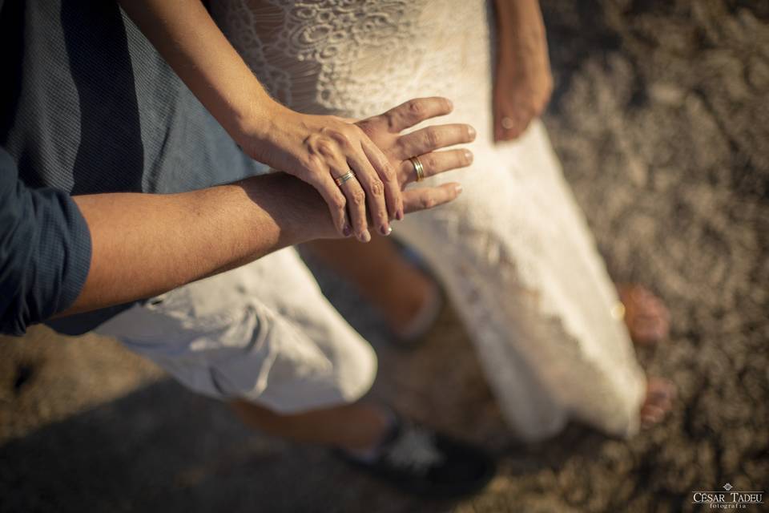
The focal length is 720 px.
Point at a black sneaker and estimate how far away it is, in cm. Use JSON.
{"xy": [427, 462], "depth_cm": 117.9}
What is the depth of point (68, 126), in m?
0.696
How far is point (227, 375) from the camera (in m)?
0.864
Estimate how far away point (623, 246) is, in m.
1.297
